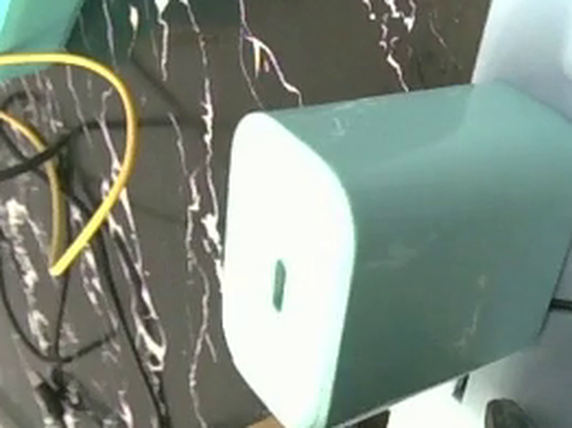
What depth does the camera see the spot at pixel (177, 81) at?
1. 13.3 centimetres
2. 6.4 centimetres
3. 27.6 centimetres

3

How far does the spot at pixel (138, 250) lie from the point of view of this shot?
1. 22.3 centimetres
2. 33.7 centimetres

2

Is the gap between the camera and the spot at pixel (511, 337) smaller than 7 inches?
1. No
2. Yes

2

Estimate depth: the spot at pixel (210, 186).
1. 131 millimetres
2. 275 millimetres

2

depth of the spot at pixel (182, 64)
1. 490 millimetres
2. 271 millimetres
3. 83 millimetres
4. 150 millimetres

2

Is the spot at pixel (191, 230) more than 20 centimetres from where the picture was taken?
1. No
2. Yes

2

